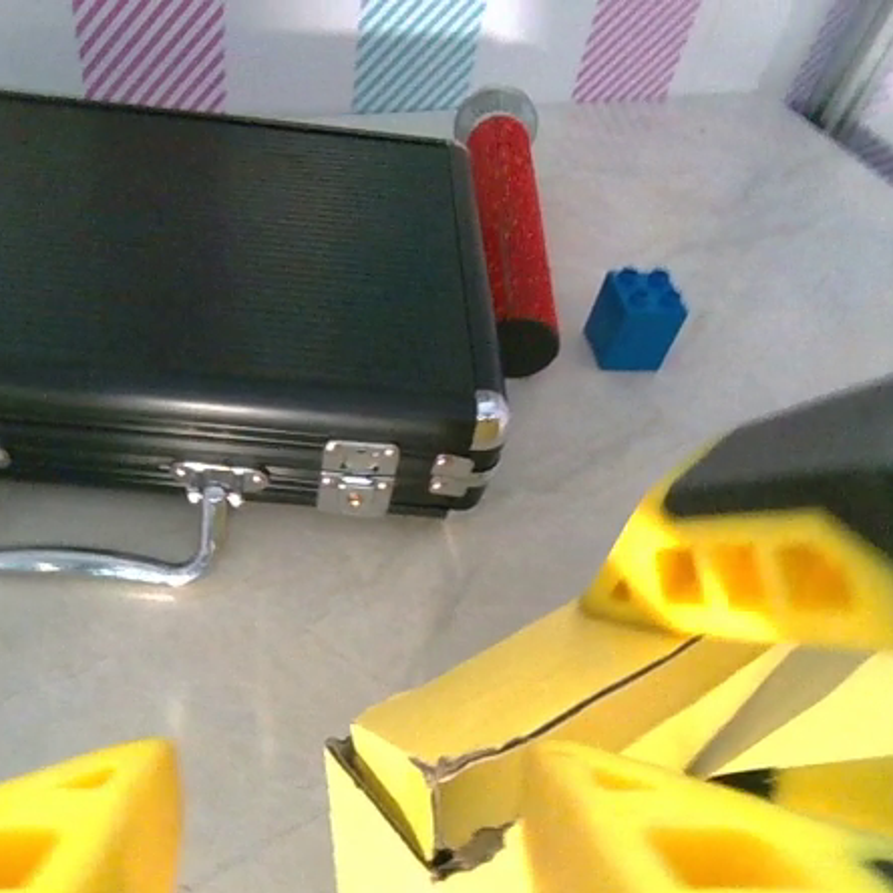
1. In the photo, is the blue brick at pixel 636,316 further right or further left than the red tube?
right
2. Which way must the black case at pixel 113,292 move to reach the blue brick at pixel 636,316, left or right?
right
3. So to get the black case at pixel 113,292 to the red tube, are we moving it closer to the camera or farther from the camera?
farther
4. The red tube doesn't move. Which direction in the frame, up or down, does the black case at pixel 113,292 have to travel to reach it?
up
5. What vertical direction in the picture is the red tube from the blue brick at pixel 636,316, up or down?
up
